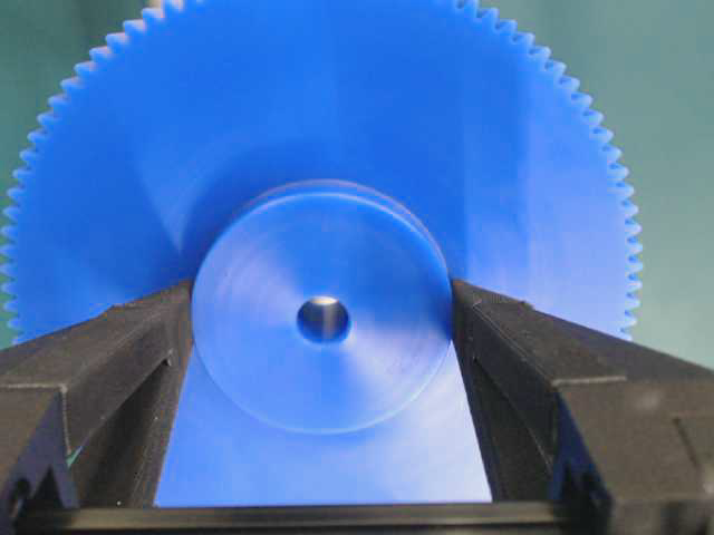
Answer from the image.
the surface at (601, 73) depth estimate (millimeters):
331
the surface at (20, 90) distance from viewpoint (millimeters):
350
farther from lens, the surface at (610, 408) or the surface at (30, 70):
surface at (30, 70)
